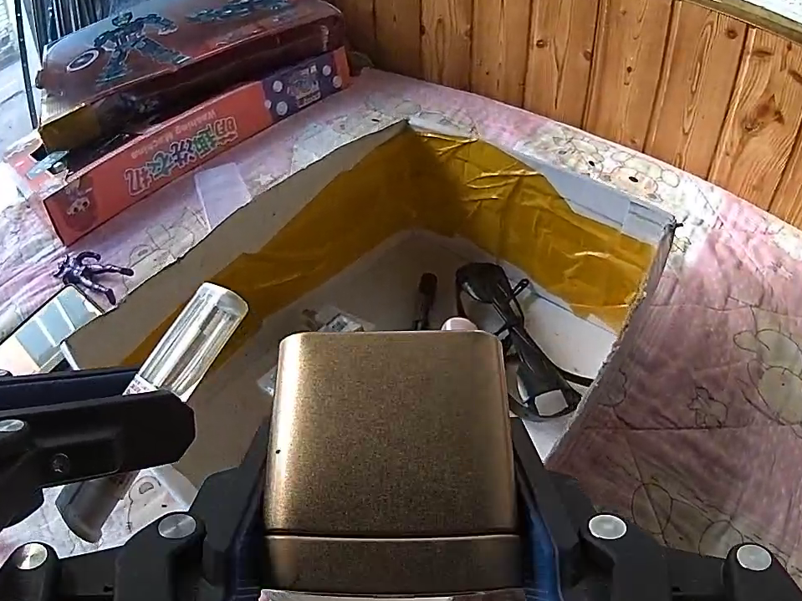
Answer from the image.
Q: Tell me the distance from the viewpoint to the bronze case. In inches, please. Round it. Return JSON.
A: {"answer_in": 3}
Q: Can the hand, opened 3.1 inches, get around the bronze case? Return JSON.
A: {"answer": true}
